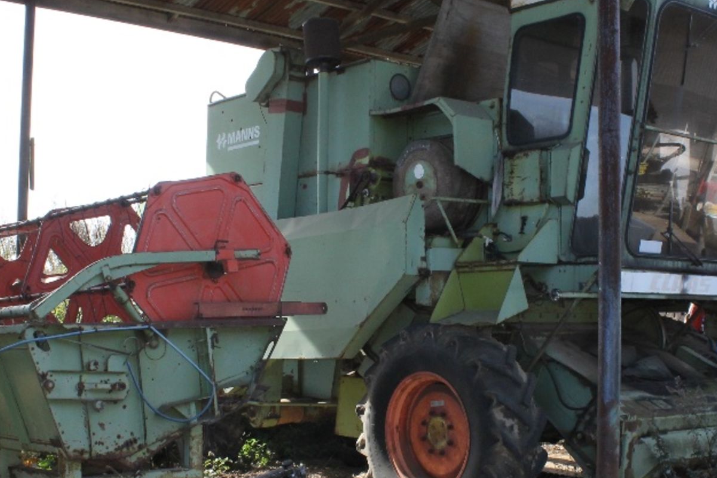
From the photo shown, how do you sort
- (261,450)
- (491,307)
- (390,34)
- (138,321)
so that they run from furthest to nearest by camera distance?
(390,34), (261,450), (491,307), (138,321)

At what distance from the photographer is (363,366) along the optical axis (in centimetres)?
758

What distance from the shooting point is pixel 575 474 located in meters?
8.09

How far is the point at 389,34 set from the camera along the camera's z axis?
12922 mm

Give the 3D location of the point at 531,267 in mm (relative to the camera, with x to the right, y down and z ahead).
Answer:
(1173, 193, 6926)

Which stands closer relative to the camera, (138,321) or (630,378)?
(138,321)

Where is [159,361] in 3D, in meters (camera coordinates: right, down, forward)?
(-1.13, 0.69, 5.70)

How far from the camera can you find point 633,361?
7.26 m

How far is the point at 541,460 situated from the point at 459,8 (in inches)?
152

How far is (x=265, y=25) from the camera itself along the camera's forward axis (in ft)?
41.2

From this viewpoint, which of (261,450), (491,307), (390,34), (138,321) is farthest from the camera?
(390,34)

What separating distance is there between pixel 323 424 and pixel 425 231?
2.86m

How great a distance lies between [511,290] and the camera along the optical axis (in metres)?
6.52

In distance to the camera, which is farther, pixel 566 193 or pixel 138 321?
pixel 566 193

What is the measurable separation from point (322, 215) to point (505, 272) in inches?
70.0

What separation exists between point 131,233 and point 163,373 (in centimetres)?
142

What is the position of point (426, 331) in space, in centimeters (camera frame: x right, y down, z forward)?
(45, 61, 667)

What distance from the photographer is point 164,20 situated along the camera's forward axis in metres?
11.8

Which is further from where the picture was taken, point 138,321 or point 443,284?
point 443,284

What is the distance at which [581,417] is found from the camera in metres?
6.48

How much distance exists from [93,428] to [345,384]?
2.68m

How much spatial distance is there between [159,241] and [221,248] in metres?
0.41

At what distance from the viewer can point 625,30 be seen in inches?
259
